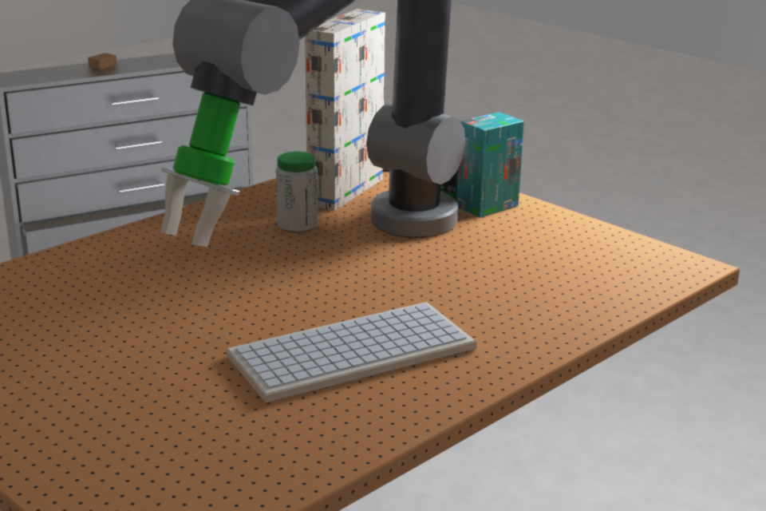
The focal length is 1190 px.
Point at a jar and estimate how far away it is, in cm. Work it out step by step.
Pixel: (297, 192)
Endpoints: (296, 152), (296, 232)
Apparent span = 232 − 152 = 80 px
True span ≈ 12.9 cm
Depth = focal length × true span / apparent span = 1190 × 12.9 / 80 = 191.9 cm
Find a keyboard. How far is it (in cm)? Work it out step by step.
Pixel: (348, 350)
Endpoints: (244, 376), (457, 326)
Apparent span = √((457 − 244)² + (376 − 326)²) = 219 px
True span ≈ 29.8 cm
Depth = focal length × true span / apparent span = 1190 × 29.8 / 219 = 161.9 cm
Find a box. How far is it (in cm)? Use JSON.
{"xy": [344, 102], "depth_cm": 195.6}
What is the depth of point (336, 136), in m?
1.955
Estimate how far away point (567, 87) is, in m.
6.089
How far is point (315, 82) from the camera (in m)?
1.928
